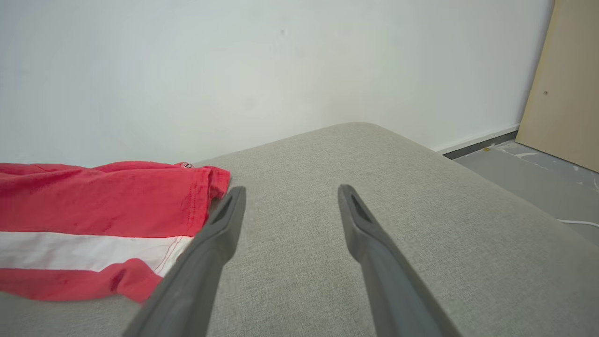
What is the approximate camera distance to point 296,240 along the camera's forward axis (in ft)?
0.761

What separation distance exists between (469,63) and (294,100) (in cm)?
57.6

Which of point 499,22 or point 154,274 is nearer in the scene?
point 154,274

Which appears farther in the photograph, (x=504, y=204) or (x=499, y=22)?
(x=499, y=22)

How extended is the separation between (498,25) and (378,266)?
990 millimetres

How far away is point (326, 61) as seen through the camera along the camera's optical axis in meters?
0.601

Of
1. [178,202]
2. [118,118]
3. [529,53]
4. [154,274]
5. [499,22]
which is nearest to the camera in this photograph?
[154,274]

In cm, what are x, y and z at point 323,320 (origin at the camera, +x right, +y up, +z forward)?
(1.8, -10.1, 17.1)

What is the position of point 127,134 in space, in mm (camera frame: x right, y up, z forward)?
(-427, 129, 557)

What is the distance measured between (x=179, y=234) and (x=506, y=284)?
0.307 meters

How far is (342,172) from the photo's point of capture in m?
0.321

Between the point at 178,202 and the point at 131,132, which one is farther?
the point at 131,132

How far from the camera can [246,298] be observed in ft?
0.624

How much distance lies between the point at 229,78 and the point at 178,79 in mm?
117

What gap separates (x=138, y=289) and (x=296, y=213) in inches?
6.60

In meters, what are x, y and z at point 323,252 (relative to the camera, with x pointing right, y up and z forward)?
(0.022, -0.062, 0.217)

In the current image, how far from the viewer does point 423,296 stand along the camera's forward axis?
6.1cm

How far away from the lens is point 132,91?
52.0 centimetres

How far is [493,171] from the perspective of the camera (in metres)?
0.775

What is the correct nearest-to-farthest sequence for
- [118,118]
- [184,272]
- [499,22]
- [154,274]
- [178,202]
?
[184,272] < [154,274] < [178,202] < [118,118] < [499,22]

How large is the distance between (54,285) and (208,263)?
0.272 m

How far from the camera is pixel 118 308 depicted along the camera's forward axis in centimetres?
19.6

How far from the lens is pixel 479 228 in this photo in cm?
21.3
